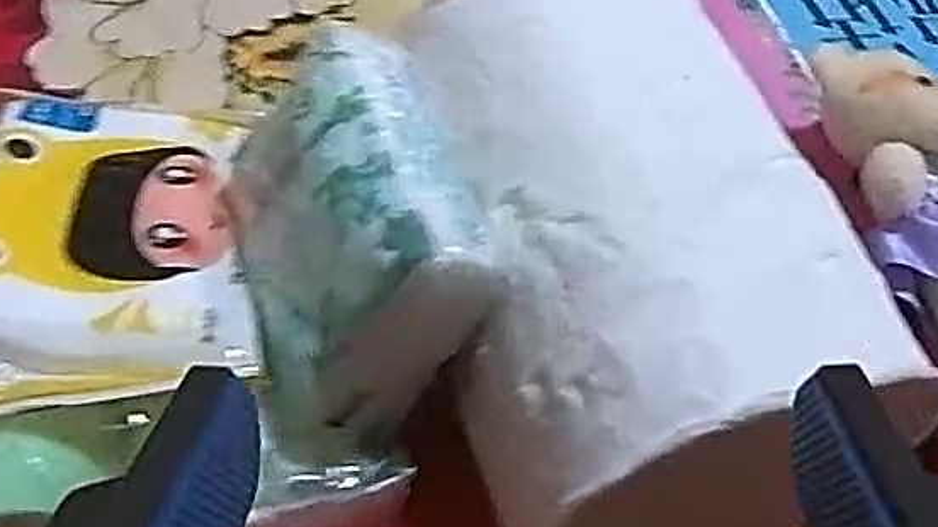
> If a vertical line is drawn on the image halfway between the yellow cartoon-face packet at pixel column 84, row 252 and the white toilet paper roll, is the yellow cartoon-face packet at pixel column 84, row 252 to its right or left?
left
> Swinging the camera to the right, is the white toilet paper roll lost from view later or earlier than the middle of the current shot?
later
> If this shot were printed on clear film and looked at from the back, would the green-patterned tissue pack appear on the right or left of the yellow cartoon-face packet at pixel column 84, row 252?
left
